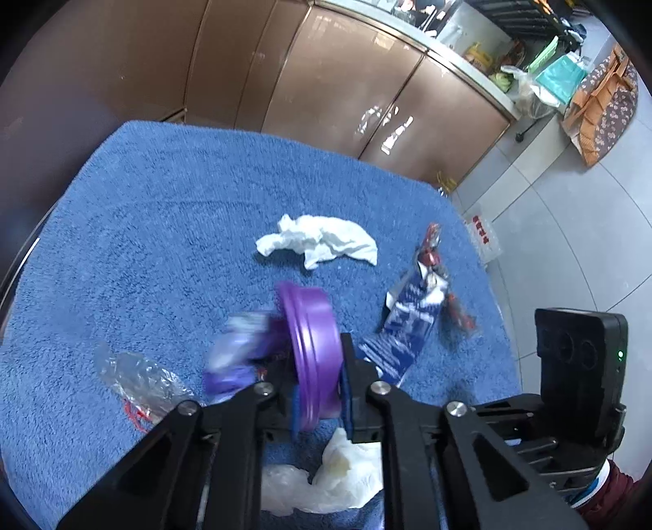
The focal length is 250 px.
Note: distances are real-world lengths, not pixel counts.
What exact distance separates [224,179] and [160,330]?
0.167 meters

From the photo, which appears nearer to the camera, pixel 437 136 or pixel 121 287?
pixel 121 287

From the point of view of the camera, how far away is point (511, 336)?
2.106ft

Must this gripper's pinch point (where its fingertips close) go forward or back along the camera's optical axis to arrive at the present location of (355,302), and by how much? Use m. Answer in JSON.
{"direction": "forward", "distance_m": 0.092}

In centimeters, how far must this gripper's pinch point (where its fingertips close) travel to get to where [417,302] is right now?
9.5

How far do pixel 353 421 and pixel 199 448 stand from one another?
0.050 metres

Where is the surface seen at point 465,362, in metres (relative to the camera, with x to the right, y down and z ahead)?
(0.161, 0.099, 0.240)

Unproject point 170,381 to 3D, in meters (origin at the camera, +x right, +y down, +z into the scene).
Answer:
(-0.099, 0.070, 0.131)

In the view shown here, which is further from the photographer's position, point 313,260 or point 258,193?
point 258,193

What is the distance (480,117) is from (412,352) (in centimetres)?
104.6

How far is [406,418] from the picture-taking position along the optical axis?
6.4 cm

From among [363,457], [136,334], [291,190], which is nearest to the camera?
[363,457]

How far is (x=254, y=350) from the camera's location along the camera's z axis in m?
0.138

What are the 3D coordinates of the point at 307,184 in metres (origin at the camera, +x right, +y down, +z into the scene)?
(-0.018, -0.105, 0.282)

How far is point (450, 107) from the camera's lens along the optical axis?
2.373 feet

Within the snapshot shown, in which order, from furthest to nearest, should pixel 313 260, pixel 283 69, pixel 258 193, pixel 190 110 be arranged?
pixel 283 69
pixel 190 110
pixel 258 193
pixel 313 260

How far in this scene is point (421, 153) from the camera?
922 millimetres

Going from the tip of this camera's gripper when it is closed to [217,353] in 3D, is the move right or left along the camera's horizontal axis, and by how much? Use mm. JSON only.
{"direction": "left", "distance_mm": 66}

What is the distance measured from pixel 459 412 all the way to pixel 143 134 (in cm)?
39.1

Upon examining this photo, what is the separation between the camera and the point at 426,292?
193 mm

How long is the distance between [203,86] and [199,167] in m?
0.342

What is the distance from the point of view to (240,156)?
26.5 cm

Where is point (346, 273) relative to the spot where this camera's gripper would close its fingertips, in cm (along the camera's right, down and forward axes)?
(2.2, -3.6, 10.6)

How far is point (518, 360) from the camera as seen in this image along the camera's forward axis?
0.579 meters

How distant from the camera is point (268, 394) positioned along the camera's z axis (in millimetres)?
77

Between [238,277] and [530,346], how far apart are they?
2.704ft

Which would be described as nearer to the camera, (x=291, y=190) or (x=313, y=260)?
(x=313, y=260)
